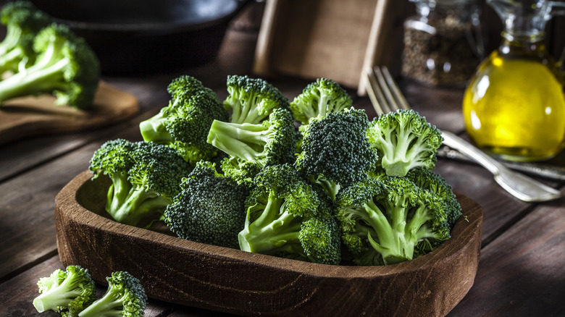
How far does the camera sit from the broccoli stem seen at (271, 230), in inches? 21.2 in
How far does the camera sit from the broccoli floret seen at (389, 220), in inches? 21.7 in
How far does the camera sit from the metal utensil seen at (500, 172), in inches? 28.7 in
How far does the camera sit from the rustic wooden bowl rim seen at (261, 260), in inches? 20.4 in
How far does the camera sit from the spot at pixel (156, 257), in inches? 21.1 in
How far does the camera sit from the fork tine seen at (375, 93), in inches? 32.5 in
